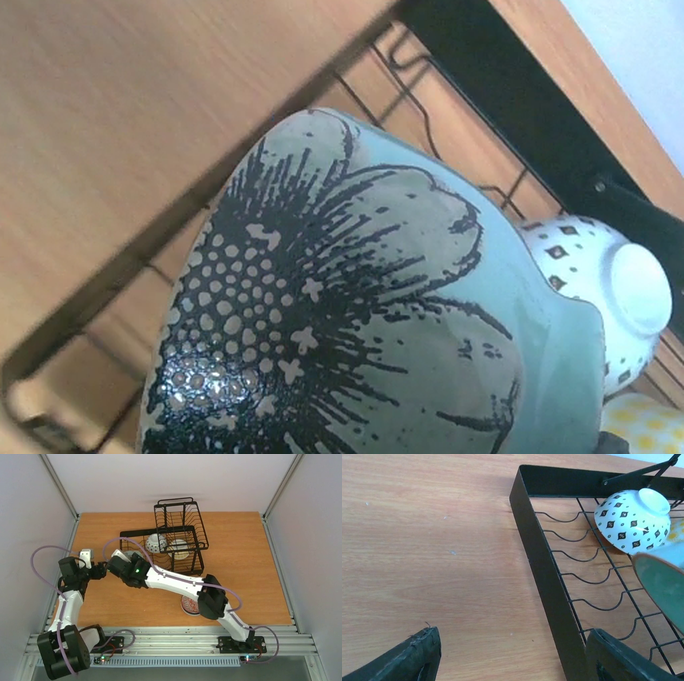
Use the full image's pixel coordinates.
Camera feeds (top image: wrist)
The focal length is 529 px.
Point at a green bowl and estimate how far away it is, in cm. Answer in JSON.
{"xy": [356, 374], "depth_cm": 7.7}
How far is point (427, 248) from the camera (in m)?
0.082
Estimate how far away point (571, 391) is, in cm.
8.9
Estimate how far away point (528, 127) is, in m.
0.320
